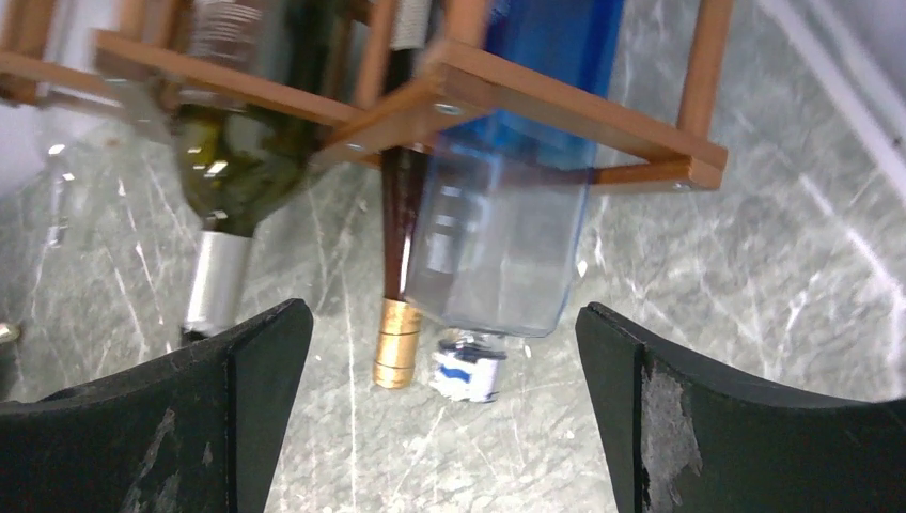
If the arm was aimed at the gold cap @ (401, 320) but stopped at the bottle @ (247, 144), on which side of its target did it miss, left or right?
left
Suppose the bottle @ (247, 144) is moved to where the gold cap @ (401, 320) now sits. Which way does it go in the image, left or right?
right
